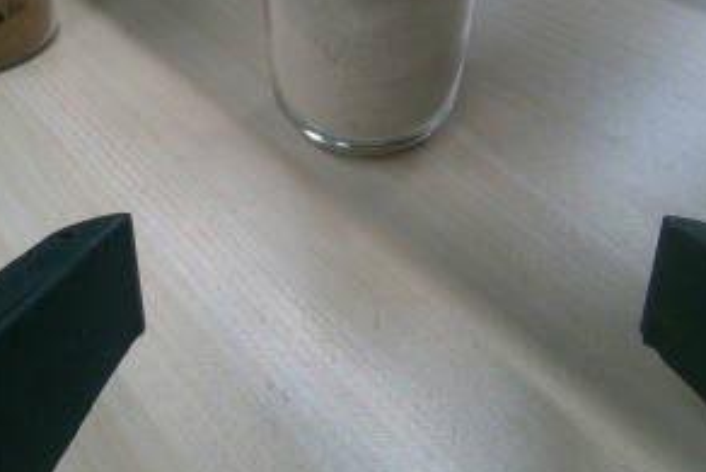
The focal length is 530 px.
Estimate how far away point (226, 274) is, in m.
0.144
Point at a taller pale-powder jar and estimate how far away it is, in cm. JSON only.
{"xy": [371, 22], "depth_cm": 14.4}
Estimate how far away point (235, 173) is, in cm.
16.8
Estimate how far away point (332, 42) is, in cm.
15.0
